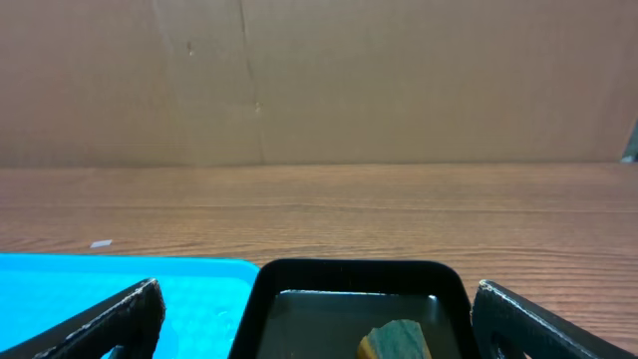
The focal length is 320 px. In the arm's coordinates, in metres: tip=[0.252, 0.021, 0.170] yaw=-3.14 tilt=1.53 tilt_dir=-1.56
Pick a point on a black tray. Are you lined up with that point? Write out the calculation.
Black tray: pixel (353, 274)
Where the gripper would land if it went straight down: below the picture
Offset right in the picture ≈ 0.026 m
Offset up in the picture ≈ 0.178 m
Picture right, in the arm's axes = (cos(yaw), sin(yaw)) = (cos(-3.14), sin(-3.14)) = (-1.000, -0.002)
Picture up, in the arm's axes = (-sin(yaw), cos(yaw)) = (0.002, -1.000)
Move = offset right × picture right + offset up × picture up = 0.026 × (-1.000, -0.002) + 0.178 × (0.002, -1.000) = (-0.026, -0.178) m
Target = tip + move = (0.252, 0.021) + (-0.026, -0.178) = (0.226, -0.157) m
Distance to move = √((-0.026)² + (-0.178)²) = 0.180 m
Lined up (within 0.02 m)? 0.180 ≥ 0.02, so no
